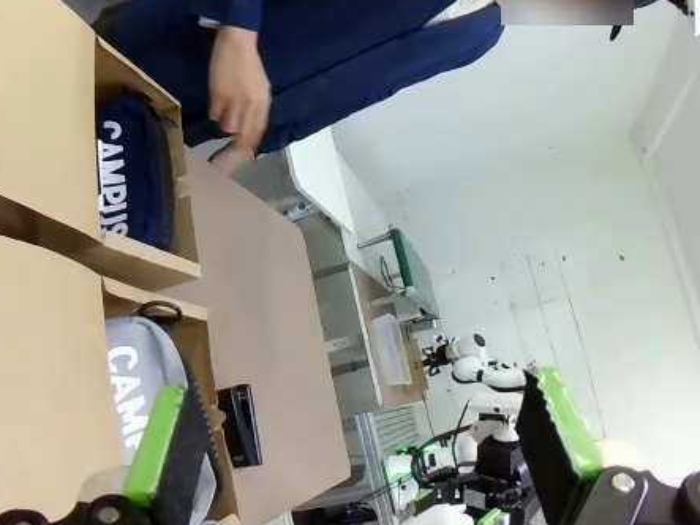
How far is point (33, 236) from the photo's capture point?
1.635ft

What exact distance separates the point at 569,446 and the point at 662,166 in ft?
12.965

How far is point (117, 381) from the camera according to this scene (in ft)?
1.548

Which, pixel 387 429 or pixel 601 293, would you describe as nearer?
pixel 387 429

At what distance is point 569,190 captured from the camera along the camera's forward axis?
12.213 feet

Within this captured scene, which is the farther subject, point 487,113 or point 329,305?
point 487,113

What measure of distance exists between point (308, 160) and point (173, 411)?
162.4cm

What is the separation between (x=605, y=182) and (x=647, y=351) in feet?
3.893

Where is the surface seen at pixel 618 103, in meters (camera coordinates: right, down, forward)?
(1.730, -1.004, 3.307)

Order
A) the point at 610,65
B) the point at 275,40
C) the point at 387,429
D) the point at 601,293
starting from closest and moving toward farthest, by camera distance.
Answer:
the point at 275,40 < the point at 387,429 < the point at 610,65 < the point at 601,293

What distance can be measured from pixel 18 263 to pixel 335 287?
1938mm

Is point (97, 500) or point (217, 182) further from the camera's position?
point (217, 182)

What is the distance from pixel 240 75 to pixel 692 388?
3562mm

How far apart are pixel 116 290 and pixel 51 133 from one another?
0.151 meters

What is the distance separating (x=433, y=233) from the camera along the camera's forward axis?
3858 mm

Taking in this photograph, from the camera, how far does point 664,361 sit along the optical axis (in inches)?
128.46

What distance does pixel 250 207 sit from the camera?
1.086 meters

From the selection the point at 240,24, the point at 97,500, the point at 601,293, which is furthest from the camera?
the point at 601,293

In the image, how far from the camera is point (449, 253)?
380.4 centimetres

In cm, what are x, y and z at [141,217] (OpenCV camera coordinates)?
(-22.7, -4.8, 59.6)

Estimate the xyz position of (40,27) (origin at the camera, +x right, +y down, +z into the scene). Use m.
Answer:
(-0.277, -0.209, 0.432)

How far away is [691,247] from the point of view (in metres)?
3.250

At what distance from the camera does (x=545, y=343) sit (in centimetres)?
350.5
